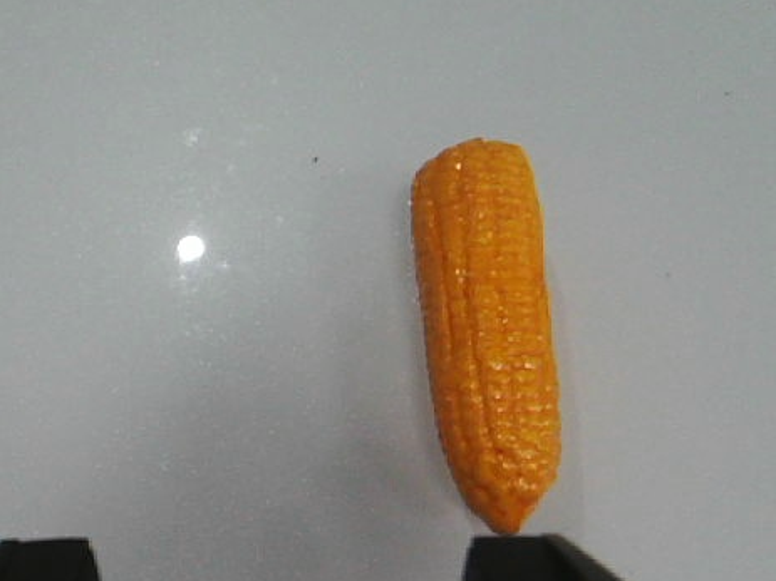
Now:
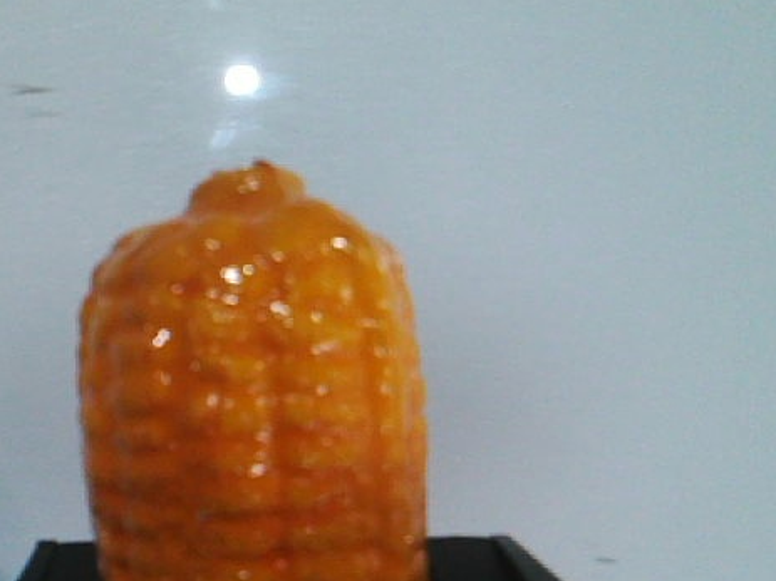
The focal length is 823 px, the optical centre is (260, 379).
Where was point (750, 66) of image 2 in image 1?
out of view
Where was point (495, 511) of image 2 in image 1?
[234, 160]
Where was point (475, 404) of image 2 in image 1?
[209, 111]
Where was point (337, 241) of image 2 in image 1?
moved
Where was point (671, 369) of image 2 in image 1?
[316, 59]
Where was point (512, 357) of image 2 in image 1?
[224, 82]
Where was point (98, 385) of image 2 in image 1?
moved
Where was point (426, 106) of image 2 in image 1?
out of view
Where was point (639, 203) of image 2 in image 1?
out of view
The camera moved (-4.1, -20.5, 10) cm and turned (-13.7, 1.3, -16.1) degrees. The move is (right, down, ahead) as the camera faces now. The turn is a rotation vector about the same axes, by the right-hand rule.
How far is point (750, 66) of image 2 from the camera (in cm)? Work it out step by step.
In image 1: out of view, so can't triangulate
Depth by eye ≈ 22.8 cm
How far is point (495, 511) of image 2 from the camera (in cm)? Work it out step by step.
In image 1: (234, 160)
Lens distortion: small
Corrected for the turn = (234, 160) rotated by (13.7, -1.3, 16.1) degrees = (309, -68)
Disparity in y = -68 − 511 = -579 px
Pixels from centre = -68 − 379 = -447 px
Depth = (focal length × move down − pixels from centre × move ahead) ÷ disparity = (823 × (-20.5) − (-447) × 10) ÷ (-579) = (-16871.5 − (-4470)) ÷ (-579) = -12401.5 ÷ (-579) = 21.4 cm
